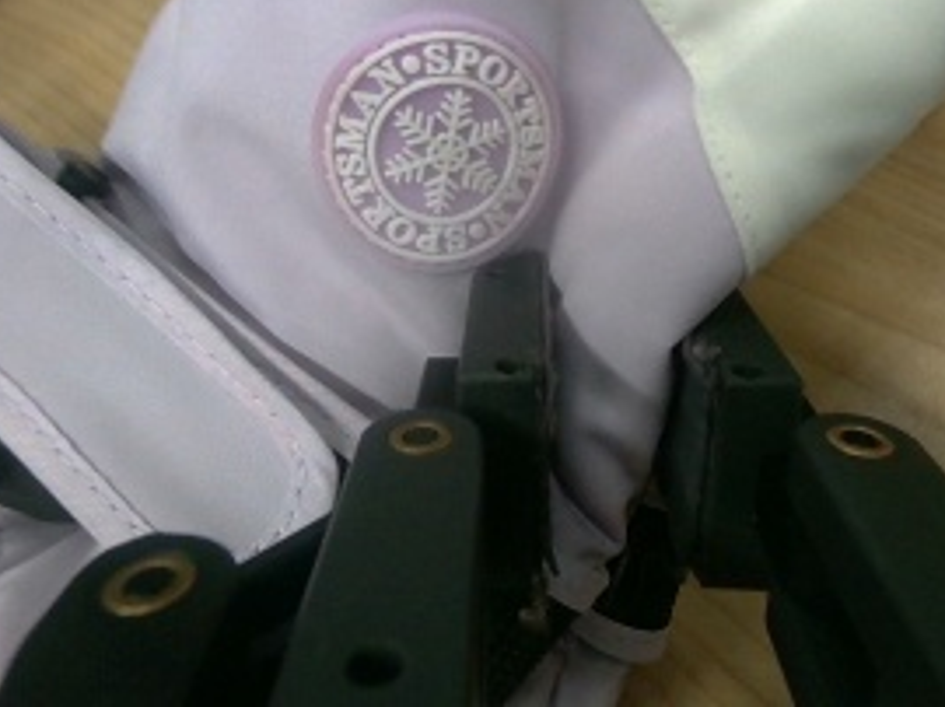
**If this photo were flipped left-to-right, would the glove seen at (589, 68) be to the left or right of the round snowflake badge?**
Left.

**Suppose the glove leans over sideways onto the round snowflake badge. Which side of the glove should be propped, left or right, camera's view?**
Left.

